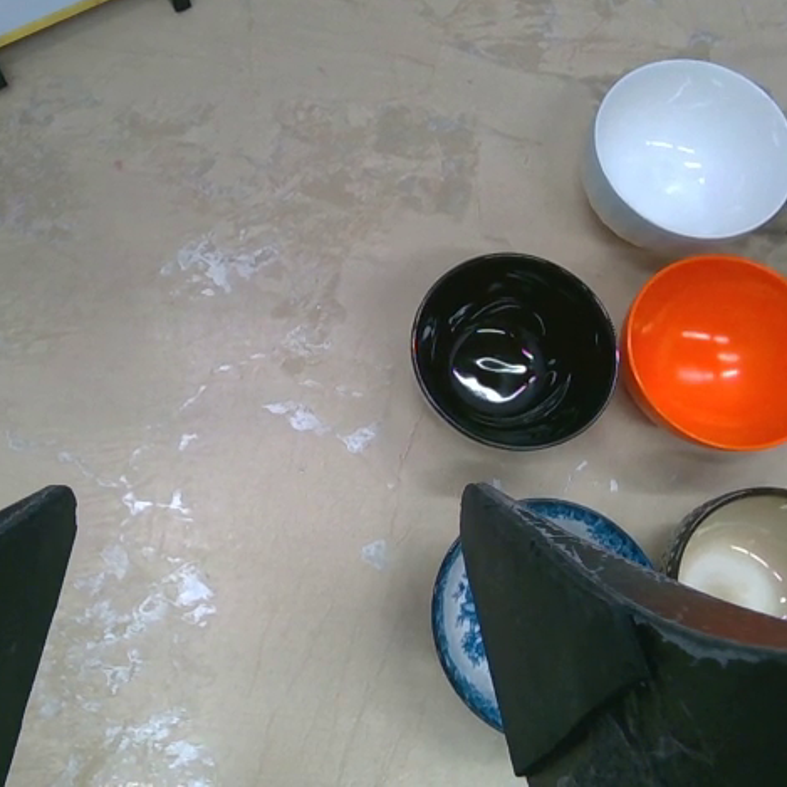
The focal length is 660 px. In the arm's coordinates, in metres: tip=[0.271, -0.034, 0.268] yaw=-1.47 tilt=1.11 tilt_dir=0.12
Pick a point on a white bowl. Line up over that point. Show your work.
White bowl: at (690, 156)
Spot straight below the gripper: (295, 549)
Error right in the image ≈ 0.251 m
Error up in the image ≈ 0.240 m
Image right, in the arm's axes = (cos(yaw), sin(yaw)) = (cos(-1.47), sin(-1.47)) = (0.101, -0.995)
Image up, in the arm's axes = (-sin(yaw), cos(yaw)) = (0.995, 0.101)
Move = error right · image right + error up · image up = 0.251 · (0.101, -0.995) + 0.240 · (0.995, 0.101) = (0.264, -0.226) m
Target = tip + move = (0.271, -0.034) + (0.264, -0.226) = (0.535, -0.260) m
Length of the move = √(0.264² + (-0.226)²) = 0.348 m
Lined up before the move (within 0.02 m)? 0.348 ≥ 0.02, so no
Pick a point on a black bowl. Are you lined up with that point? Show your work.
Black bowl: at (515, 346)
Spot straight below the gripper: (295, 549)
Error right in the image ≈ 0.133 m
Error up in the image ≈ 0.117 m
Image right, in the arm's axes = (cos(yaw), sin(yaw)) = (cos(-1.47), sin(-1.47)) = (0.101, -0.995)
Image up, in the arm's axes = (-sin(yaw), cos(yaw)) = (0.995, 0.101)
Move = error right · image right + error up · image up = 0.133 · (0.101, -0.995) + 0.117 · (0.995, 0.101) = (0.130, -0.121) m
Target = tip + move = (0.271, -0.034) + (0.130, -0.121) = (0.401, -0.155) m
Length of the move = √(0.130² + (-0.121)²) = 0.178 m
Lined up (within 0.02 m)? 0.178 ≥ 0.02, so no
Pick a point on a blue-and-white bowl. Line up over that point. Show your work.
Blue-and-white bowl: at (455, 626)
Spot straight below the gripper: (295, 549)
Error right in the image ≈ 0.088 m
Error up in the image ≈ -0.042 m
Image right, in the arm's axes = (cos(yaw), sin(yaw)) = (cos(-1.47), sin(-1.47)) = (0.101, -0.995)
Image up, in the arm's axes = (-sin(yaw), cos(yaw)) = (0.995, 0.101)
Move = error right · image right + error up · image up = 0.088 · (0.101, -0.995) + (-0.042) · (0.995, 0.101) = (-0.033, -0.092) m
Target = tip + move = (0.271, -0.034) + (-0.033, -0.092) = (0.238, -0.126) m
Length of the move = √((-0.033)² + (-0.092)²) = 0.098 m
Lined up before the move (within 0.02 m)? 0.098 ≥ 0.02, so no
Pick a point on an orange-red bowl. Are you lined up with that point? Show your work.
Orange-red bowl: at (724, 341)
Spot straight below the gripper: (295, 549)
Error right in the image ≈ 0.256 m
Error up in the image ≈ 0.119 m
Image right, in the arm's axes = (cos(yaw), sin(yaw)) = (cos(-1.47), sin(-1.47)) = (0.101, -0.995)
Image up, in the arm's axes = (-sin(yaw), cos(yaw)) = (0.995, 0.101)
Move = error right · image right + error up · image up = 0.256 · (0.101, -0.995) + 0.119 · (0.995, 0.101) = (0.144, -0.243) m
Target = tip + move = (0.271, -0.034) + (0.144, -0.243) = (0.415, -0.277) m
Length of the move = √(0.144² + (-0.243)²) = 0.282 m
Lined up (within 0.02 m)? 0.282 ≥ 0.02, so no
